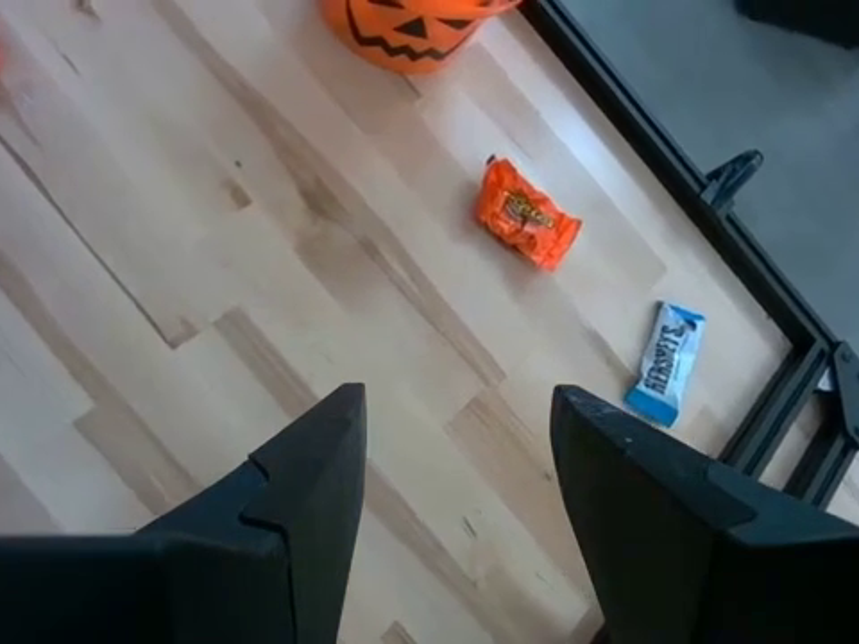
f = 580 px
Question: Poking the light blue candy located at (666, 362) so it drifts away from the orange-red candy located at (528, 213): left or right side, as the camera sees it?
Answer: Left.

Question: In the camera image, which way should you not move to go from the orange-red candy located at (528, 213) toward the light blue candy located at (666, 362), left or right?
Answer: Left.

